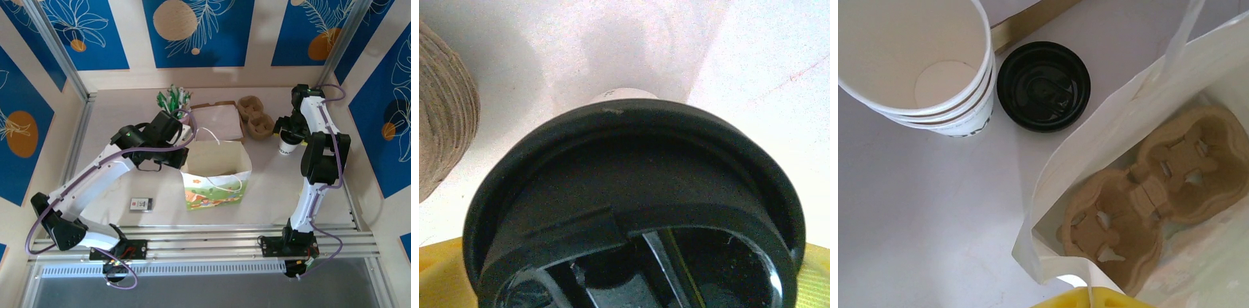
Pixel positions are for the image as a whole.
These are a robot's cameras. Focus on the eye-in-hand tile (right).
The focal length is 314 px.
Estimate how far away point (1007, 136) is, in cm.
31.6
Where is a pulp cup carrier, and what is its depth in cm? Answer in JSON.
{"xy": [1157, 196], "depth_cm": 29.5}
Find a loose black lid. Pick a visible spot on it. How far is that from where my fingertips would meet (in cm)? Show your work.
Where the fingertips would meet: pixel (1091, 304), depth ≈ 9.4 cm
Loose black lid: pixel (1043, 84), depth ≈ 31.6 cm
Forward = object depth − fingertip depth = 31.6 − 9.4 = 22.2 cm
Right of the fingertips ≈ -4.4 cm
Down from the fingertips ≈ -13.9 cm
Distance = √(forward² + right² + down²) = √(22.2² + (-4.4)² + (-13.9)²) = 26.6 cm
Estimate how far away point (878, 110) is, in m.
0.17
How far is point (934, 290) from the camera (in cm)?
30.1
